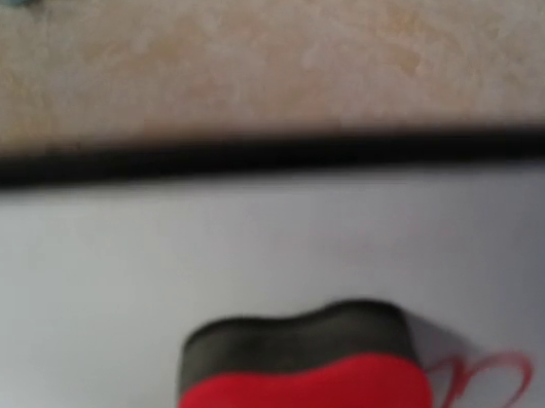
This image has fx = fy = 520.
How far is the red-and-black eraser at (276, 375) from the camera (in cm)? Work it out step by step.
True span ≈ 3.5 cm
Endpoints: (180, 375), (425, 375)
Apparent span = 425 − 180 = 245 px
Depth = focal length × true span / apparent span = 520 × 3.5 / 245 = 7.4 cm
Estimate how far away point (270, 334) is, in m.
0.078
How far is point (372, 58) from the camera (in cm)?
42.1
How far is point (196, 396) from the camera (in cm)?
6.8
